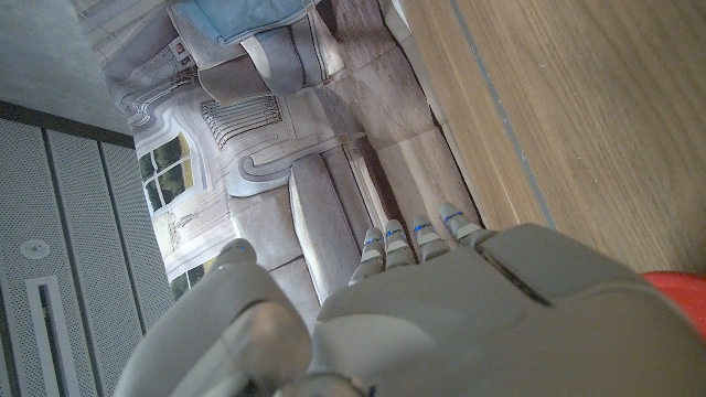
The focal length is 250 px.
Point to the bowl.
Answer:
[674,297]

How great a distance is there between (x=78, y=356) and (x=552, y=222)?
1561 mm

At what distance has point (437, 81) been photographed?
53.2 cm

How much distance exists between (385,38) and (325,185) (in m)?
0.400

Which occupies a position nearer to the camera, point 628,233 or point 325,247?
point 628,233

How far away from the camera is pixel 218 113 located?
2.076ft

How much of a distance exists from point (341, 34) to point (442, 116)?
13.26 inches

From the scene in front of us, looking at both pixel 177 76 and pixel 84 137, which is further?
pixel 84 137

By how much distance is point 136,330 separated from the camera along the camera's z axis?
1161 mm

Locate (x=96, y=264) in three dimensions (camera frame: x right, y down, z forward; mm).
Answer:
(-1161, 245, 1127)

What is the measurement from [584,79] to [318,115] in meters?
0.527

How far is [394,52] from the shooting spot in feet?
2.074

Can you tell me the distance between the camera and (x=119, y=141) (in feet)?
4.753

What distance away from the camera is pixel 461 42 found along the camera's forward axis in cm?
36.2

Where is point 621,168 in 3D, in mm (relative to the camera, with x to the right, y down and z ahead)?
(202, -26, 182)

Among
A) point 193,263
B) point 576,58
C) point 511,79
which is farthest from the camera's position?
point 193,263

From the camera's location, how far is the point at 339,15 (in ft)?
2.124

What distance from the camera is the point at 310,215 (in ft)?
1.840
